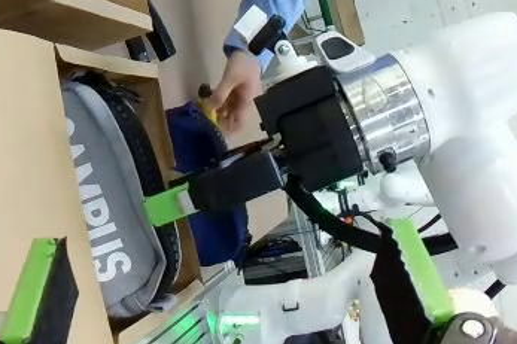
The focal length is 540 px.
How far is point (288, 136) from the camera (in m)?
0.400
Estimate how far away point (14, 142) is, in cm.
33.7
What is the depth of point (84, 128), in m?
0.443
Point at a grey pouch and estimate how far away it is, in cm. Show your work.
Position in the image: (136, 258)
Edge pixels: (99, 75), (148, 310)
Apparent size = √((148 - 99)² + (310 - 75)²) = 240 px
Actual size ≈ 20.7 cm
Distance = focal length · actual size / apparent size = 540 · 20.7 / 240 = 46.6 cm
